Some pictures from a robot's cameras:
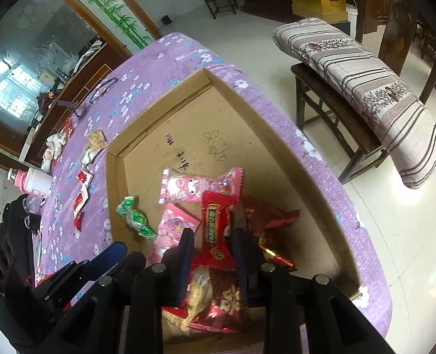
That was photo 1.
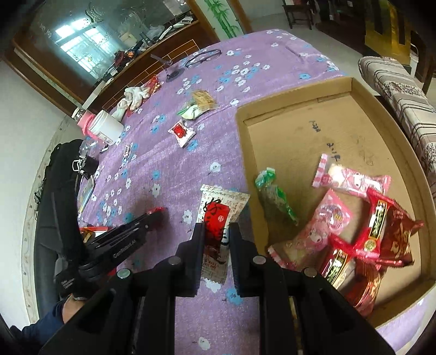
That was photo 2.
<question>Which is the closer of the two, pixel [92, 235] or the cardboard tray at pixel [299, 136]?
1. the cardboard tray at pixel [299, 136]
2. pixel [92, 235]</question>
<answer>1</answer>
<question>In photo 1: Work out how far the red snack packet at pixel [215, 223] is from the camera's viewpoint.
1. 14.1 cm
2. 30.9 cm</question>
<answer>1</answer>
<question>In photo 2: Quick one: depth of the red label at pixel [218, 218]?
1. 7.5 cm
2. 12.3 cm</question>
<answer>2</answer>
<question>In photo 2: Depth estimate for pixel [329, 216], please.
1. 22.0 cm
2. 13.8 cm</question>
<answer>2</answer>
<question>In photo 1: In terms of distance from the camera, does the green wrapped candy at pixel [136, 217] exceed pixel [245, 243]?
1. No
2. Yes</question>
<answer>2</answer>
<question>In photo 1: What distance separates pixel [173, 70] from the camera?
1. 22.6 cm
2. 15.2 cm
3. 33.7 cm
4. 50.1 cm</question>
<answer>3</answer>
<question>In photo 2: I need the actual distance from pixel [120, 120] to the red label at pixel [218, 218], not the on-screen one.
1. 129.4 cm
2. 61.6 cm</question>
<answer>2</answer>
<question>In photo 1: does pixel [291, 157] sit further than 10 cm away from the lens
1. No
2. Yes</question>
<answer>2</answer>
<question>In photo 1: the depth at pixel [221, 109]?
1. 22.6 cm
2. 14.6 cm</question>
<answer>1</answer>
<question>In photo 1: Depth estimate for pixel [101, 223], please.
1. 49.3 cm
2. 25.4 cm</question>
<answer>2</answer>
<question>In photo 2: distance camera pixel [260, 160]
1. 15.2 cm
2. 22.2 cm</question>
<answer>2</answer>
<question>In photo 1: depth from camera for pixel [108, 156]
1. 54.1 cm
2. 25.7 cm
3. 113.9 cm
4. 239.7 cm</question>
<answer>2</answer>
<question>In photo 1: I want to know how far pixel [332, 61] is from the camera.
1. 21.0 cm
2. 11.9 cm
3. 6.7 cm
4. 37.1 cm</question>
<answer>4</answer>
